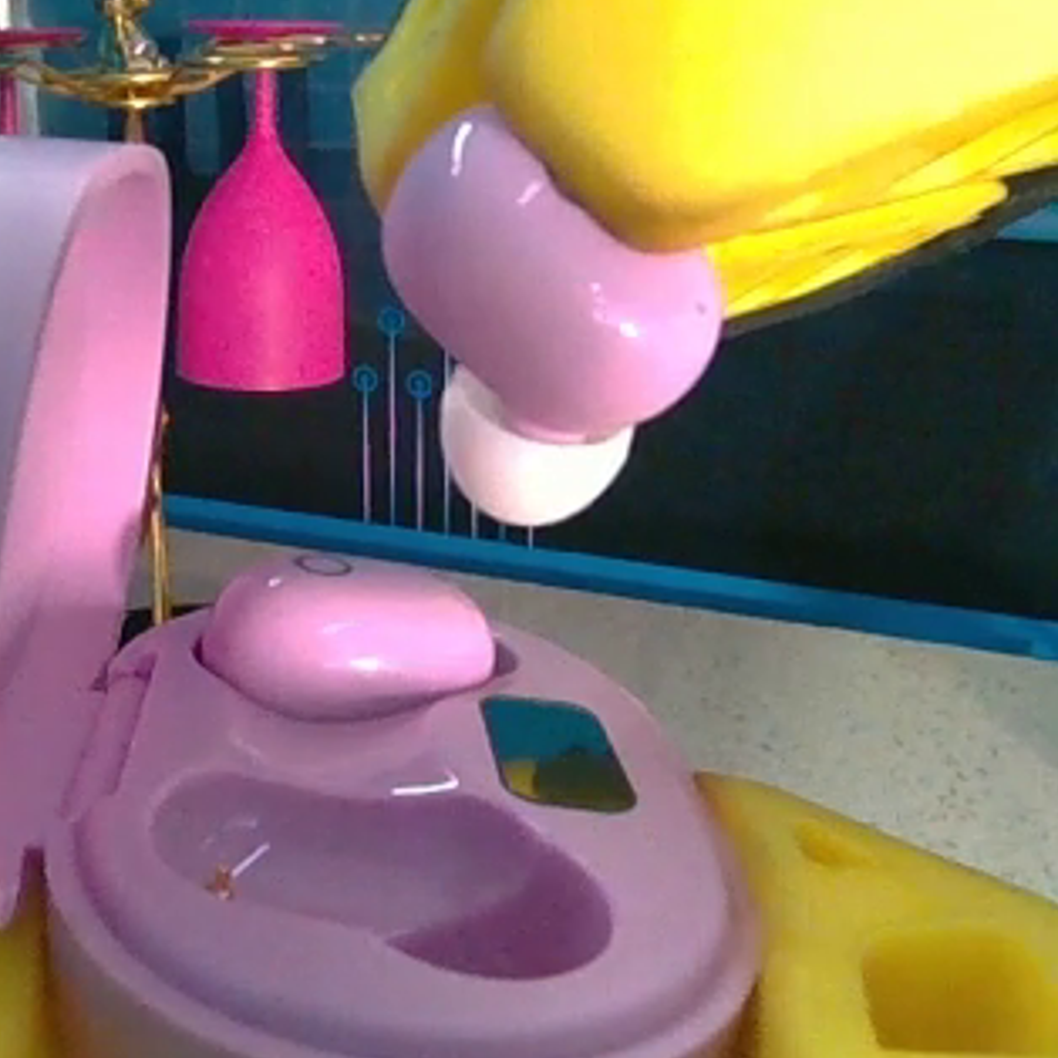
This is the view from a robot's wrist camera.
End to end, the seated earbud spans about 2 centimeters.
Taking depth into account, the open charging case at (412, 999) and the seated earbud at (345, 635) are 3 centimeters apart.
